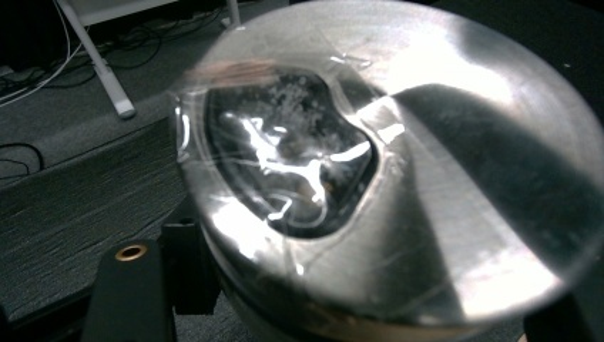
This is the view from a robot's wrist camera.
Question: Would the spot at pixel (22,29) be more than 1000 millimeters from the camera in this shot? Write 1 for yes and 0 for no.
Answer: 1

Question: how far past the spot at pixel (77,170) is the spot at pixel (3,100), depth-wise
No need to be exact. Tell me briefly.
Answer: Roughly 1081 millimeters.

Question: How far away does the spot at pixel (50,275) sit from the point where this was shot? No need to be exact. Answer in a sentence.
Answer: The camera is 346 millimeters from the spot at pixel (50,275).

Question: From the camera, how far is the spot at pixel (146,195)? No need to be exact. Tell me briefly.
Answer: Maybe 419 millimeters.

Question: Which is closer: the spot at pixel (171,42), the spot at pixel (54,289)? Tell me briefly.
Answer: The spot at pixel (54,289), I think.

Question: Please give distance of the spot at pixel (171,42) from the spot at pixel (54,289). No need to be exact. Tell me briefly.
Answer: Looks like 1884 millimeters.

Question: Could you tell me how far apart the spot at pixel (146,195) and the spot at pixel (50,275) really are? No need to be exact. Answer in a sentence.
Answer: They're about 132 millimeters apart.

